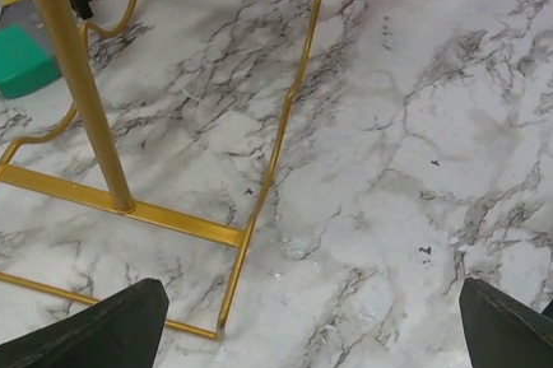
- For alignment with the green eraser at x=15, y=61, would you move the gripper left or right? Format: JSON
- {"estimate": "left"}
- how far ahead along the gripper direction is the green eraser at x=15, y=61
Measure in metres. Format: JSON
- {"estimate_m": 0.232}
